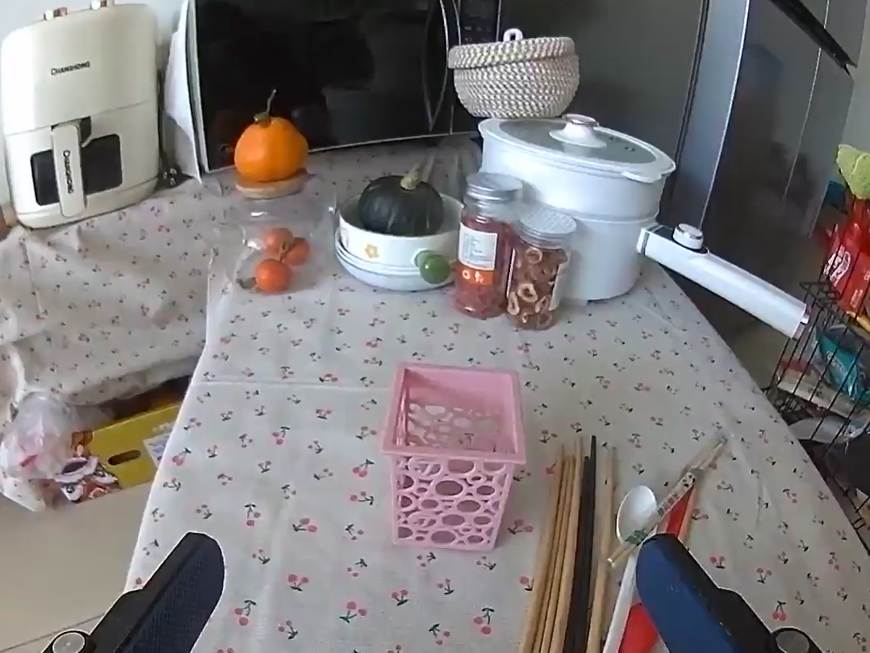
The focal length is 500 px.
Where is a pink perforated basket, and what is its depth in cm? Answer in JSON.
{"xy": [454, 424], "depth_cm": 33.1}
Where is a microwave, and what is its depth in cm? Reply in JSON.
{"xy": [347, 52], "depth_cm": 53.4}
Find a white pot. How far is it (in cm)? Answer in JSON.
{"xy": [575, 165], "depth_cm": 43.8}
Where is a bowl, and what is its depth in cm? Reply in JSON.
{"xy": [369, 245], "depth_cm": 51.4}
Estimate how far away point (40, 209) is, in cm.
46.0
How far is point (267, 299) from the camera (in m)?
0.535
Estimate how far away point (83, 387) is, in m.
0.558
